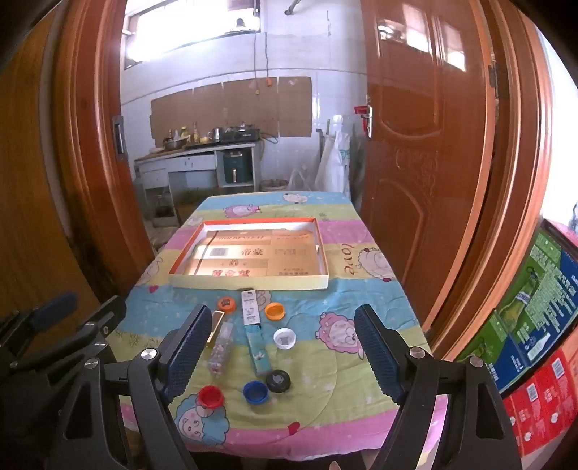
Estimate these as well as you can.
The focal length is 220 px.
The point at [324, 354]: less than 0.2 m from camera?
no
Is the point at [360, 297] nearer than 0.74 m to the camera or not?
yes
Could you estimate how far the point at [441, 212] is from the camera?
0.55 m
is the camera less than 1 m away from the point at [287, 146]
no
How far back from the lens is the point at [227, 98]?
1.86 m
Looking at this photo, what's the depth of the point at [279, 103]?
1.90 m
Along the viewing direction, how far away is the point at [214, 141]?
1.98 m
